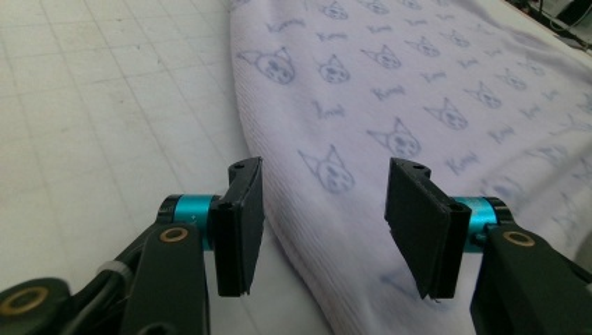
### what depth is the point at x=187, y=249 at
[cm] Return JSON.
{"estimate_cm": 6.2}

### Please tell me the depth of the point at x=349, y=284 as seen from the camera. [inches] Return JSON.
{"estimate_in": 3.6}

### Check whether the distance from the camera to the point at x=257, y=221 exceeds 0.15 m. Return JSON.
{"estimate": false}

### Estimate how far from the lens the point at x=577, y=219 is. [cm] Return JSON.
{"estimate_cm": 17.1}

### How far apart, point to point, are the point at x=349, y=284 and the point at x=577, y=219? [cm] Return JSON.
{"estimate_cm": 16.5}

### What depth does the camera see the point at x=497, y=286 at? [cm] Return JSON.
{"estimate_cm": 6.1}

